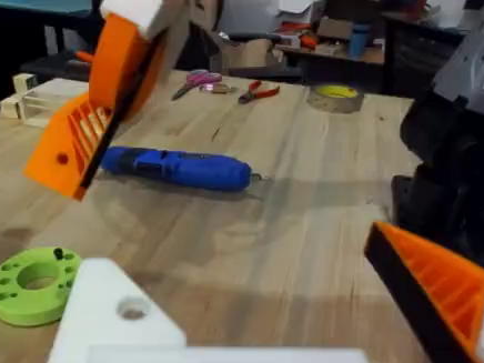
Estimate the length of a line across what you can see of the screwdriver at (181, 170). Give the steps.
Actual span ≈ 4.2 cm
Opposite edges: (180, 184), (184, 152)
Apparent span = √((184 - 180)² + (184 - 152)²) = 32 px
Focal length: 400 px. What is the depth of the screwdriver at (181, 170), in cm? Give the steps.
Depth = focal length · actual span / apparent span = 400 · 4.2 / 32 = 52.5 cm
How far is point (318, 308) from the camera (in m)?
0.37
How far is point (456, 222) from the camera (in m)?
0.43
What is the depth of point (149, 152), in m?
0.55
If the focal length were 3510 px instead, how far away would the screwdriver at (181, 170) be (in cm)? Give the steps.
Depth = focal length · actual span / apparent span = 3510 · 4.2 / 32 = 460.7 cm
